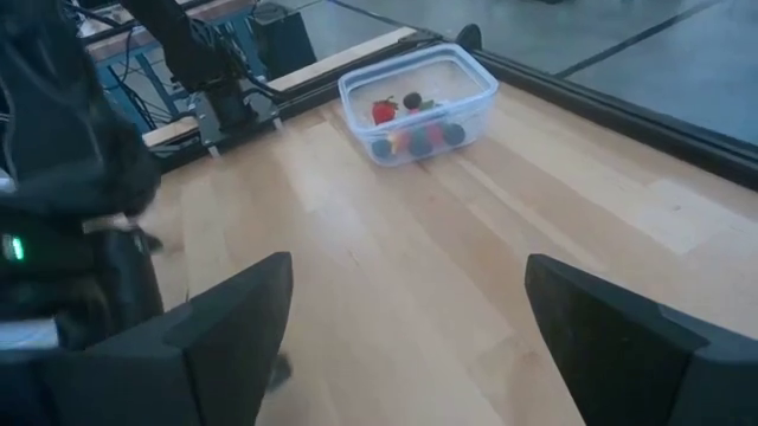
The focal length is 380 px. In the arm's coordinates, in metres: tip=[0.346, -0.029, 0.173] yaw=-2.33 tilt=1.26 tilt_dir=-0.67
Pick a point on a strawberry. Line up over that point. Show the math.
Strawberry: pixel (385, 107)
Going straight down, the gripper lands: below the picture
Error right in the picture ≈ -0.037 m
Error up in the picture ≈ 0.418 m
Picture right, in the arm's axes = (cos(yaw), sin(yaw)) = (cos(-2.33), sin(-2.33)) = (-0.688, -0.725)
Picture up, in the arm's axes = (-sin(yaw), cos(yaw)) = (0.725, -0.688)
Move = error right × picture right + error up × picture up = -0.037 × (-0.688, -0.725) + 0.418 × (0.725, -0.688) = (0.329, -0.261) m
Target = tip + move = (0.346, -0.029) + (0.329, -0.261) = (0.675, -0.290) m
Distance to move = √(0.329² + (-0.261)²) = 0.420 m
Already lined up (within 0.02 m)? 0.420 ≥ 0.02, so no
